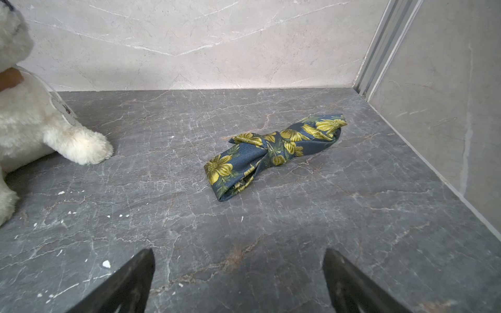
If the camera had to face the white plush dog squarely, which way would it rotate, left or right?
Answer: Left
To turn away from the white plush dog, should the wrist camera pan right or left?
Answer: Right
